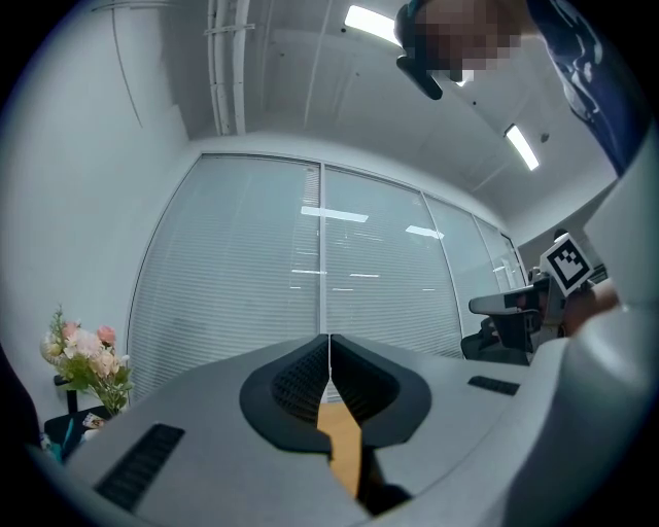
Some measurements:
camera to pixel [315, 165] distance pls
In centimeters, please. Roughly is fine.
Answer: Roughly 119 centimeters.
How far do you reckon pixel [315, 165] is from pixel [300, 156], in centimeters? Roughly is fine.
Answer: Roughly 15 centimeters.
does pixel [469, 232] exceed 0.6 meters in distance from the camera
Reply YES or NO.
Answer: YES.
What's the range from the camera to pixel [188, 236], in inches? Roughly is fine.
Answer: Roughly 28 inches.
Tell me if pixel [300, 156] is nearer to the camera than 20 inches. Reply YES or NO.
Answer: NO.
